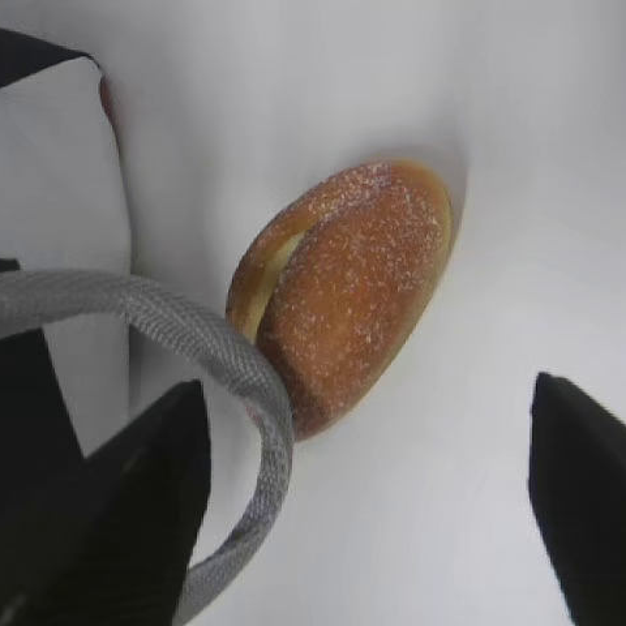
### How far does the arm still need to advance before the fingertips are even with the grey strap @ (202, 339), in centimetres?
6.2cm

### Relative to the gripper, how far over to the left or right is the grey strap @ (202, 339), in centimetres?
left: 4.6cm

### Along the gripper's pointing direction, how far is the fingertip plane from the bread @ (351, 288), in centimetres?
8.9cm

